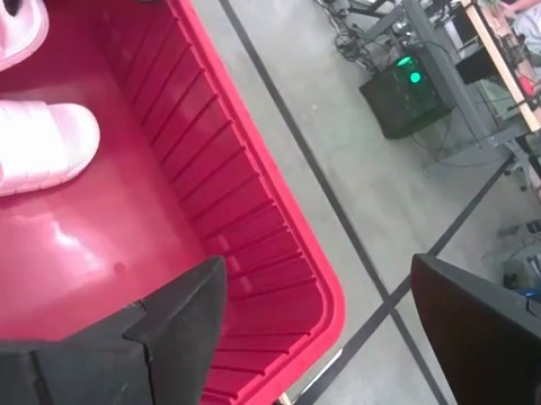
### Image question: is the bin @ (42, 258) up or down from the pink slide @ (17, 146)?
down

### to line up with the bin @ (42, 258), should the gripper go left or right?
left

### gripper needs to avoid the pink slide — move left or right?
right

